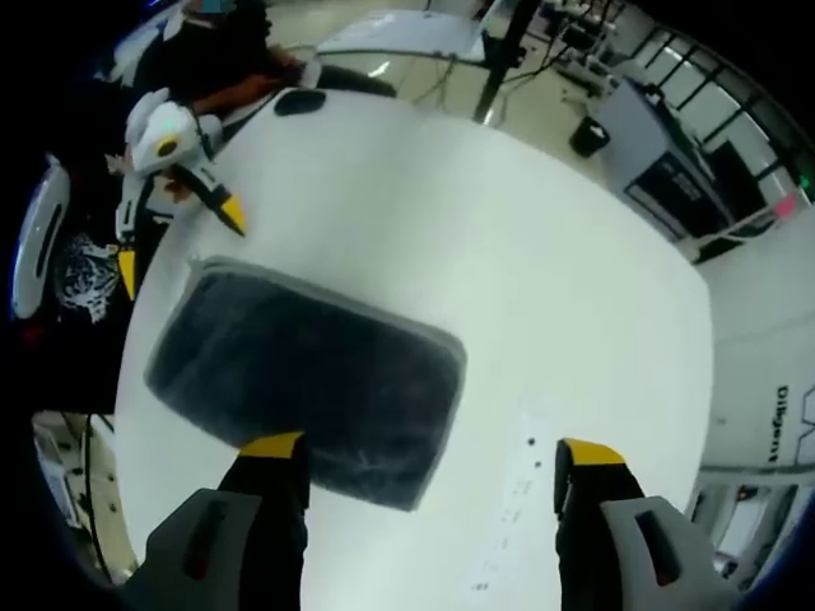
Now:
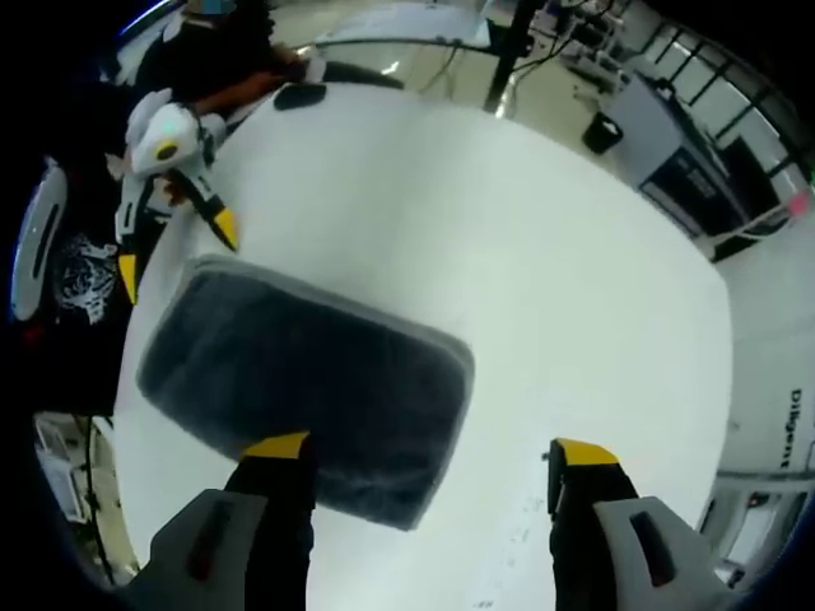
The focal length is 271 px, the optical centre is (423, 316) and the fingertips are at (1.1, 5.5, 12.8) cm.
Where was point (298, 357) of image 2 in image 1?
[306, 352]
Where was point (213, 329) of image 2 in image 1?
[223, 327]
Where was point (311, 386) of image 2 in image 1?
[318, 379]
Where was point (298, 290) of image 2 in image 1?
[306, 290]
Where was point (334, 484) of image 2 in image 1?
[340, 467]
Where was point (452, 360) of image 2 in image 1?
[446, 355]
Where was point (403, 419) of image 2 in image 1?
[401, 408]
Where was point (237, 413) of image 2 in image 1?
[247, 407]
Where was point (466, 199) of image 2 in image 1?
[457, 206]
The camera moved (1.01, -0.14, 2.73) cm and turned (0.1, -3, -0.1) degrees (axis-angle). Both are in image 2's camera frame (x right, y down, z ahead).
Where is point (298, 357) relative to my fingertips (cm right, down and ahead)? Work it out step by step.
In image 1: (306, 352)
Lens distortion: too large to triangulate
Estimated depth ≈ 21.1 cm
Right of the camera ≈ -10.6 cm
Down from the camera ≈ 3.4 cm
From the fingertips = (right, down, depth) − fingertips = (-10.6, 3.4, 21.1) − (1.1, 5.5, 12.8) = (-11.7, -2.1, 8.3) cm
Between the fingers? no
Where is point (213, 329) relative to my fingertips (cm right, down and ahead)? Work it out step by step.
In image 1: (223, 327)
Lens distortion: too large to triangulate
Estimated depth ≈ 20.2 cm
Right of the camera ≈ -20.1 cm
Down from the camera ≈ 1.2 cm
From the fingertips = (right, down, depth) − fingertips = (-20.1, 1.2, 20.2) − (1.1, 5.5, 12.8) = (-21.2, -4.3, 7.4) cm
Between the fingers? no
